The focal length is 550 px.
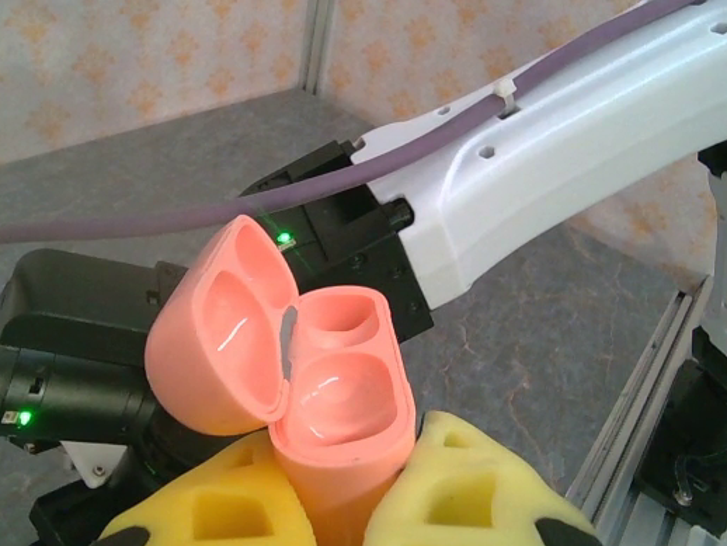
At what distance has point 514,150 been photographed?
0.620ft

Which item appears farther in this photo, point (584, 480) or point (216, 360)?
point (584, 480)

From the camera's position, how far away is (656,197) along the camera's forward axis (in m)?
0.769

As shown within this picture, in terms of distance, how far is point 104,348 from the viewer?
0.607 ft

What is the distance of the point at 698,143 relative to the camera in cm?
20.9

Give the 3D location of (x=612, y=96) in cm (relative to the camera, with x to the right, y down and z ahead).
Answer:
(8.5, -6.0, 18.9)

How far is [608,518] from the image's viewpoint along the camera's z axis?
1.480 feet

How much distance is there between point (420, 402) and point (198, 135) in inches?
20.65

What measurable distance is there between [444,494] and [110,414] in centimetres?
16.3

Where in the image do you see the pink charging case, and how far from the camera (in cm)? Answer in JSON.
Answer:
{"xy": [323, 383], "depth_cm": 8.9}

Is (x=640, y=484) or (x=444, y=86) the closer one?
(x=640, y=484)

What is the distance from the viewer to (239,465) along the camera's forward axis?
80 millimetres

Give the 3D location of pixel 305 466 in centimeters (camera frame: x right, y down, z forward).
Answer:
(-0.8, 2.5, 7.2)

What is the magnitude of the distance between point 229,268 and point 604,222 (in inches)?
32.76

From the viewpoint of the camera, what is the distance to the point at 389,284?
0.193 meters

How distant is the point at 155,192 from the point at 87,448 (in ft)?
1.576

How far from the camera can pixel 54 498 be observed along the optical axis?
0.816 ft
